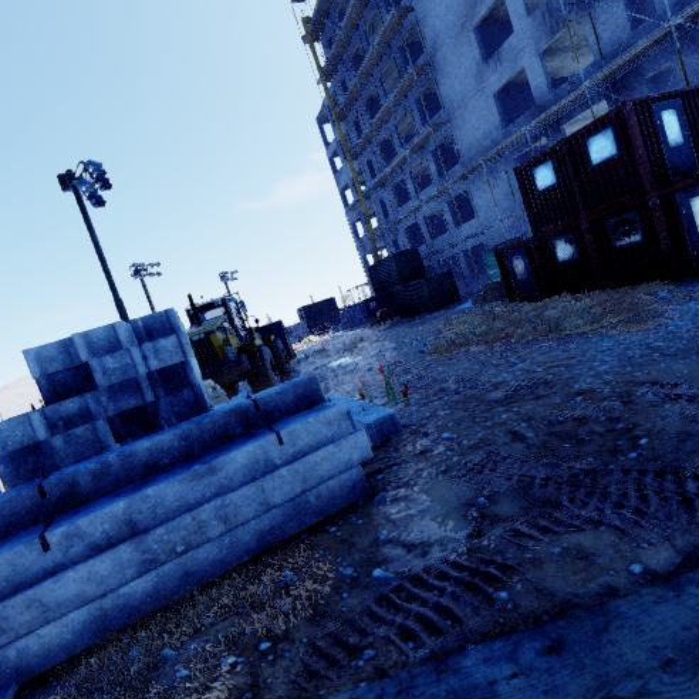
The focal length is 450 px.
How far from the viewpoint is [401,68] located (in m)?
34.1

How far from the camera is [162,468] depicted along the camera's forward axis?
5382mm

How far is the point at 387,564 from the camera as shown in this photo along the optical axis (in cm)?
408

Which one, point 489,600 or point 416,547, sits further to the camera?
point 416,547

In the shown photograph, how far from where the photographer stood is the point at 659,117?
1229 cm

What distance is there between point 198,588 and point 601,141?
15.0 metres

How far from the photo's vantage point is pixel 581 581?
3010 mm

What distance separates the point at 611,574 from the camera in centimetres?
297

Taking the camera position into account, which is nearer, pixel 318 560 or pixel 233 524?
pixel 318 560

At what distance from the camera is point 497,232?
99.7 ft

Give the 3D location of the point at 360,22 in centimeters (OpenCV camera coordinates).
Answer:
(96, -2692, 3667)

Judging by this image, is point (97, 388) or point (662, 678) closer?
point (662, 678)

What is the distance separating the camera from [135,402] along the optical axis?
20.4 feet

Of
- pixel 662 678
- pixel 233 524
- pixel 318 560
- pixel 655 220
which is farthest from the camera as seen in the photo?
pixel 655 220

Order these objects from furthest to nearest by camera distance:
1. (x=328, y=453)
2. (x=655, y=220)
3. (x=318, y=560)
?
(x=655, y=220) > (x=328, y=453) > (x=318, y=560)

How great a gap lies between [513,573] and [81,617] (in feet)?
13.0

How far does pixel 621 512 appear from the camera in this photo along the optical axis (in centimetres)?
351

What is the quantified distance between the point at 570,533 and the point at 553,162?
1470 centimetres

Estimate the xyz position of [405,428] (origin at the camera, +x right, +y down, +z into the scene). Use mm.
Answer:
(970, 1329, 7684)

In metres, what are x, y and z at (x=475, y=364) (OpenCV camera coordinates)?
(3.04, 0.35, 10.74)

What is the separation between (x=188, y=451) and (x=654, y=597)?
184 inches

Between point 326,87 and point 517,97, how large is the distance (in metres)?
21.0

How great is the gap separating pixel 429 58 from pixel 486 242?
13.2 m
